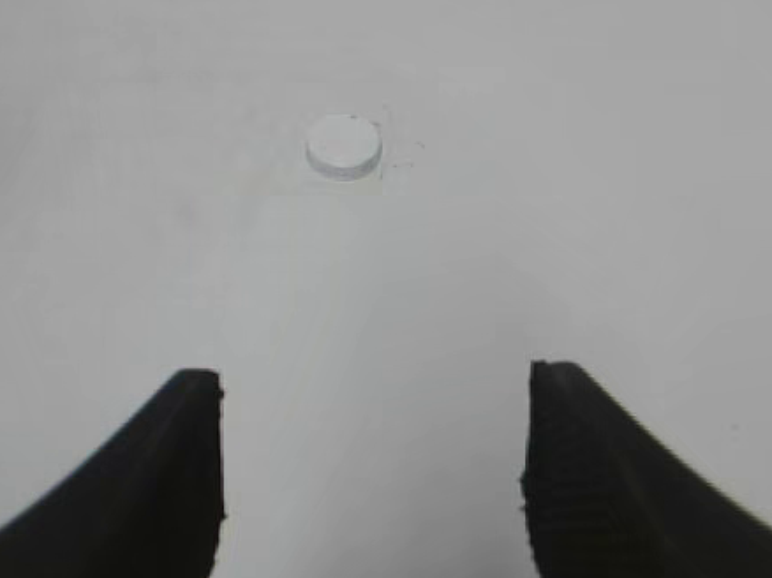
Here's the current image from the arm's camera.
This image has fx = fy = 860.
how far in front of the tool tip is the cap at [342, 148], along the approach about 32.9 cm
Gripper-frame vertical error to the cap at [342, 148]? down 6.5 cm
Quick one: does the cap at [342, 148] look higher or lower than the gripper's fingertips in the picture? higher
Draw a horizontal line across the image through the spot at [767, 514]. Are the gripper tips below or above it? above
